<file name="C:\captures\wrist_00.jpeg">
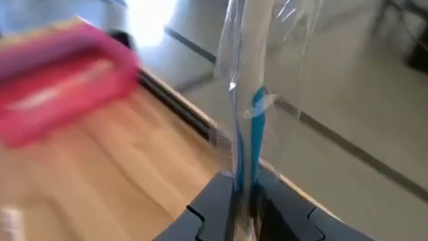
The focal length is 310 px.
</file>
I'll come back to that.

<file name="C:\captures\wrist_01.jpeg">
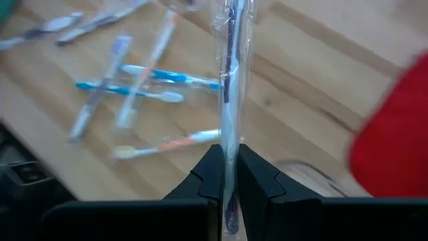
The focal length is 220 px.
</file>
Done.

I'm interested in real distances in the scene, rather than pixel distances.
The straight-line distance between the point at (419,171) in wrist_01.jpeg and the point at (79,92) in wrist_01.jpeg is 0.47 m.
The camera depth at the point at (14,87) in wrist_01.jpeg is 0.38 m.
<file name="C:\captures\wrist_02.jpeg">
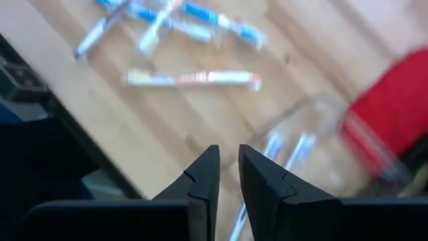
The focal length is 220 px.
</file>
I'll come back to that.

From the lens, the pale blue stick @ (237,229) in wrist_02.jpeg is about 0.30 m away.
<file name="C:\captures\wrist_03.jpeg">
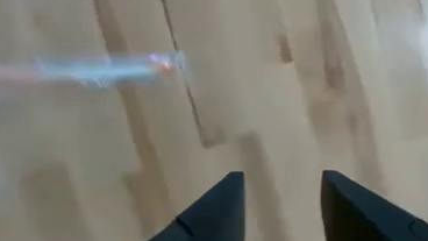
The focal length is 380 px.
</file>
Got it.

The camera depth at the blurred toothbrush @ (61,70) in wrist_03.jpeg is 0.25 m.
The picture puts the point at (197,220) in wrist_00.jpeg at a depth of 0.07 m.
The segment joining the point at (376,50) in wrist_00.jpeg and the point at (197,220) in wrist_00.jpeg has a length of 2.91 m.
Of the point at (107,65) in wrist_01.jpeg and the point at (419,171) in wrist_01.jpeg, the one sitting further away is the point at (107,65) in wrist_01.jpeg.
